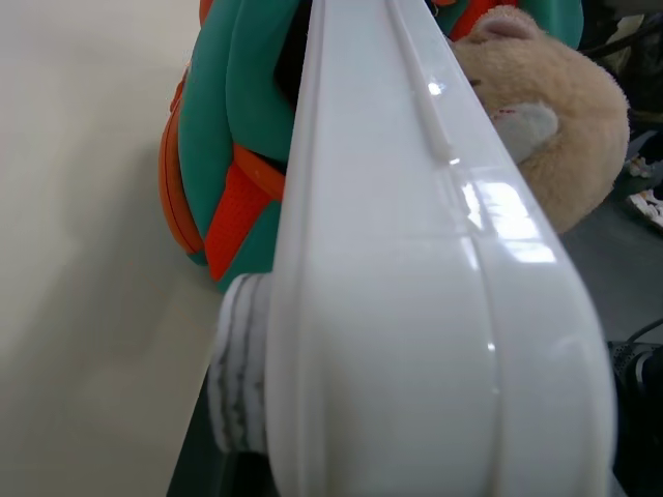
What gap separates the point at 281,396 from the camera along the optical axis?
66mm

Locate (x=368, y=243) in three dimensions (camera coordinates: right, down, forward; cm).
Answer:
(0.7, -0.1, 7.2)

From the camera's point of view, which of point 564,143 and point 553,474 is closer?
point 553,474

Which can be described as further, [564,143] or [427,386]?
[564,143]

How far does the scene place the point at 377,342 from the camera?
0.064 m

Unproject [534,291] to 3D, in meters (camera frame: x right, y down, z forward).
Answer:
(0.034, 0.007, 0.068)

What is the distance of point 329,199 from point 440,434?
45mm

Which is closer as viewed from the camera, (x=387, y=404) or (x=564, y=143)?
(x=387, y=404)

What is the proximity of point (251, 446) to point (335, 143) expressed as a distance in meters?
0.060

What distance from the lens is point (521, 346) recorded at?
0.065 meters

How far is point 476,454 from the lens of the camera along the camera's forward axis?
6.2 cm

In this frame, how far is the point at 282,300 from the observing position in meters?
0.070

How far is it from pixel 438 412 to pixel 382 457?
1.1 centimetres

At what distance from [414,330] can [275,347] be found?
24mm

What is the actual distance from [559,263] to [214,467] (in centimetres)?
6.8

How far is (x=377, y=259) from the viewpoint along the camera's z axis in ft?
0.230

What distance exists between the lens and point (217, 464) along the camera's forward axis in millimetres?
65

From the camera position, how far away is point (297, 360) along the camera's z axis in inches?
2.59

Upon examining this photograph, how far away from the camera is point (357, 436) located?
63 mm

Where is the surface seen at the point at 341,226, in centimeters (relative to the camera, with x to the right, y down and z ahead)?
(0.2, -0.4, 7.4)
